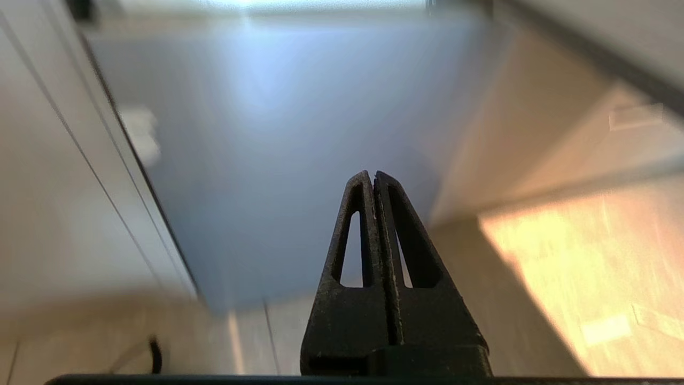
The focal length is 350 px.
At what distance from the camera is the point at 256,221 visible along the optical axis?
77.5 centimetres

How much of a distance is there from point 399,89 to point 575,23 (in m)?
0.304

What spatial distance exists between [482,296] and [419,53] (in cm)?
81.3

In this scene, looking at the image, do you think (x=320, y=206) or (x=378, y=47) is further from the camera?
(x=320, y=206)

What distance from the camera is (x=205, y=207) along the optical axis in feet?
2.235

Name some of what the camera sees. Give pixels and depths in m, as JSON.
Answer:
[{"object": "lowest panel", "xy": [300, 150], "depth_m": 0.674}]

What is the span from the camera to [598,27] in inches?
15.72

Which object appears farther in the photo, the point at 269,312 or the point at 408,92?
the point at 269,312

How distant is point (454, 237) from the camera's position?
4.066 feet

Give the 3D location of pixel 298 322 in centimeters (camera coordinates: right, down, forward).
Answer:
(-13.3, 37.1, 98.3)

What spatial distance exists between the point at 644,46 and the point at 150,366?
1136mm

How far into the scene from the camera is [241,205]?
2.354ft

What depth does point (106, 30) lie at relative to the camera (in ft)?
1.343

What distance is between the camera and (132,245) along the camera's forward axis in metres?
0.791

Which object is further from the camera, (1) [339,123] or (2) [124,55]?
(1) [339,123]

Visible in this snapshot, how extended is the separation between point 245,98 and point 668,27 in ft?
1.710

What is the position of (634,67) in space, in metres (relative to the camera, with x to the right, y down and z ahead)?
(0.318, -0.136, 0.376)

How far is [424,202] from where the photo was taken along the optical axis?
1.024 m
